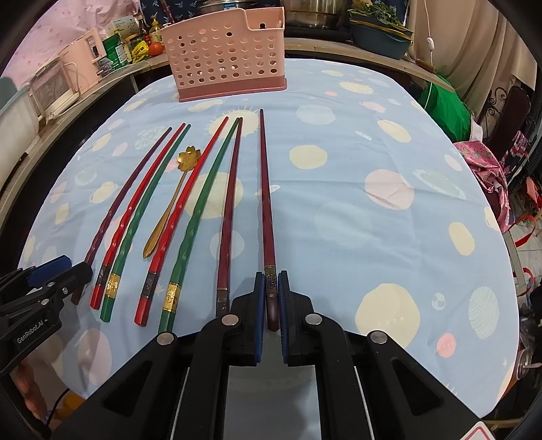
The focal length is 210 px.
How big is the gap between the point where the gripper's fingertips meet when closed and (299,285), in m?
0.02

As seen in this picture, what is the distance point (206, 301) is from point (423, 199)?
0.20m

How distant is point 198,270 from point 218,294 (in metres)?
0.02

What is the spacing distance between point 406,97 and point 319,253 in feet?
1.30

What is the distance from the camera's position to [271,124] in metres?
0.22

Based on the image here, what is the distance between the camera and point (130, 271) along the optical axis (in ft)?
0.44

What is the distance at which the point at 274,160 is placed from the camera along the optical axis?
0.18 m

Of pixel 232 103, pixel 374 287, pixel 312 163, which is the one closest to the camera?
pixel 374 287

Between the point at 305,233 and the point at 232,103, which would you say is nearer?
the point at 305,233

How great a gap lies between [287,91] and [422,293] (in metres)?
0.31

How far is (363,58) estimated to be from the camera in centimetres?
41.5

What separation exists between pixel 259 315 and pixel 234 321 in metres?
0.01

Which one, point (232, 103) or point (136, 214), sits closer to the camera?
point (136, 214)

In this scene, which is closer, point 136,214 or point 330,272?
point 330,272

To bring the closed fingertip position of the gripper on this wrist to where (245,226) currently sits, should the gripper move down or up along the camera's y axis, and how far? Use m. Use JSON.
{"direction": "up", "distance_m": 0.037}

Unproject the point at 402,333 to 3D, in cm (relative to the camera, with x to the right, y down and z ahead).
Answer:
(8.3, 6.7, 10.2)

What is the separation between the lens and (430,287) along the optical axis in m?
0.12

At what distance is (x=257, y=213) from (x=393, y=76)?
2.334 ft

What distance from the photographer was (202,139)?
21.3cm

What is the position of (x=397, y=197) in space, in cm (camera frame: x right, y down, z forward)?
(10.7, -2.5, 15.6)

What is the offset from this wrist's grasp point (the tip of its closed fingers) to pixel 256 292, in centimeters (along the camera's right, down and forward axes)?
(-0.9, -0.6, -3.3)

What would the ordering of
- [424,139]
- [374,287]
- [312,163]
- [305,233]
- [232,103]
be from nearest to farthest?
[374,287] < [305,233] < [312,163] < [424,139] < [232,103]

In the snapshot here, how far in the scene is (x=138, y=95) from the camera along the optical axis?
37.8 cm

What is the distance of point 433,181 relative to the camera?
0.17 metres

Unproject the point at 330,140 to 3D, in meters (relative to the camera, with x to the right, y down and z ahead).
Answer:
(0.060, -0.089, 0.198)

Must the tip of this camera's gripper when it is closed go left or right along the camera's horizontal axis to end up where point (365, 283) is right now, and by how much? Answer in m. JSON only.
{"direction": "right", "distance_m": 0.058}

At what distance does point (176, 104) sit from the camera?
28.5 cm
